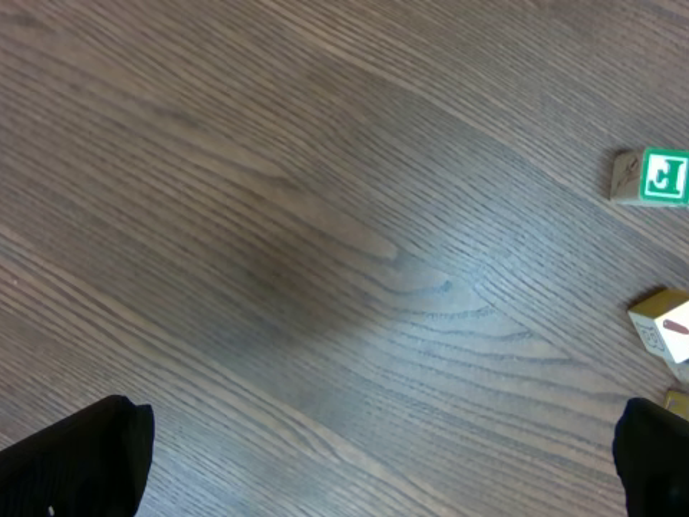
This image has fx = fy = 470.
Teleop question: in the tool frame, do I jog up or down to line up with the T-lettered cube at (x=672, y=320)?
For pointing at the T-lettered cube at (x=672, y=320), the required vertical shift in the end effector's frame is down.

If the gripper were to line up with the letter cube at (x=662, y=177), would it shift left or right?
Relative to the end effector, the letter cube at (x=662, y=177) falls on the right.

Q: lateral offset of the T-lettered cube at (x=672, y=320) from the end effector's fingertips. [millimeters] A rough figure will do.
The lateral offset of the T-lettered cube at (x=672, y=320) from the gripper fingertips is 179 mm right.

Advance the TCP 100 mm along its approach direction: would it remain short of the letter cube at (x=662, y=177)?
Yep

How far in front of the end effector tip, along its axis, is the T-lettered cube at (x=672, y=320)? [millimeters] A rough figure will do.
Moving straight along its axis, the tool tip reaches the level of the T-lettered cube at (x=672, y=320) after 157 mm.

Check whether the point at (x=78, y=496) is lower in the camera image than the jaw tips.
Yep.

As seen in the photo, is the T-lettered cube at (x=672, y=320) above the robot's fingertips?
Yep.

